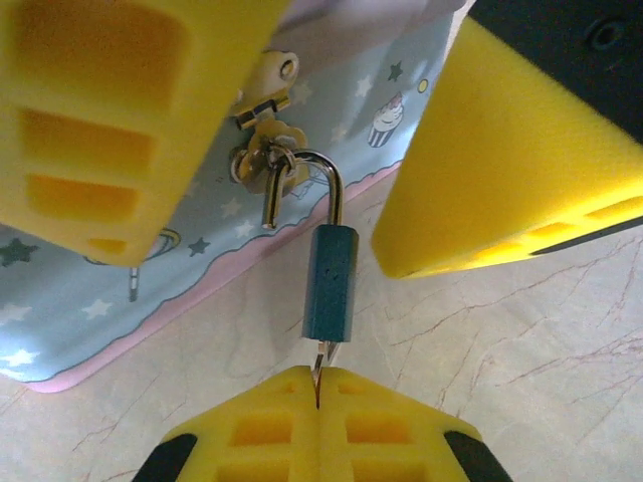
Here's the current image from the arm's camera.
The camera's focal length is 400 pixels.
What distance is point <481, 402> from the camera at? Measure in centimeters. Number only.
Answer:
10.6
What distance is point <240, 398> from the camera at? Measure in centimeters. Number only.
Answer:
7.6
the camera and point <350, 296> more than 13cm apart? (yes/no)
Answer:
no
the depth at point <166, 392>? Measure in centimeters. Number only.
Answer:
11.0
